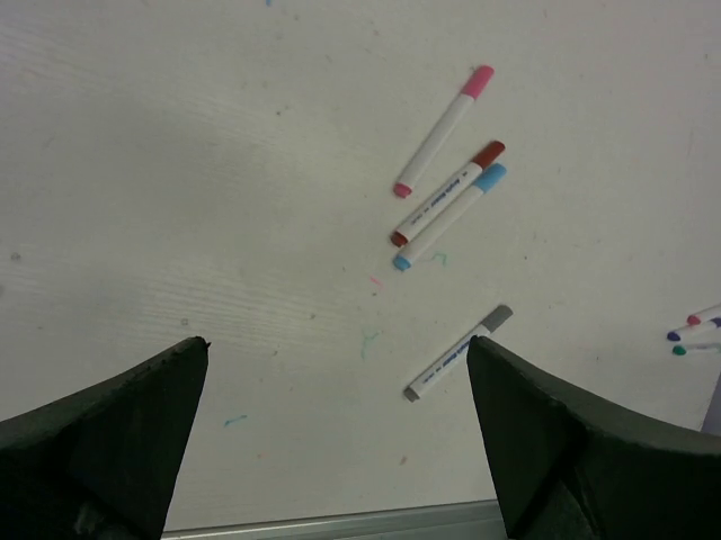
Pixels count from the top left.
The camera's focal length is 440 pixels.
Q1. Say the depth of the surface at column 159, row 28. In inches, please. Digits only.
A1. 9.3

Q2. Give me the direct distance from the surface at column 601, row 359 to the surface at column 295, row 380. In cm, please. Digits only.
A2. 35.5

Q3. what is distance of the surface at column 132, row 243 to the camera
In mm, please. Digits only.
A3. 252

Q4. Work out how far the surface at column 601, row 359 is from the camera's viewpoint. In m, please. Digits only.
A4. 0.486

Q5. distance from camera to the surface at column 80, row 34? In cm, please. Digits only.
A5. 22.2

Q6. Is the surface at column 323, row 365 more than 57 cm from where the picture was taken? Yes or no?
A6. No.

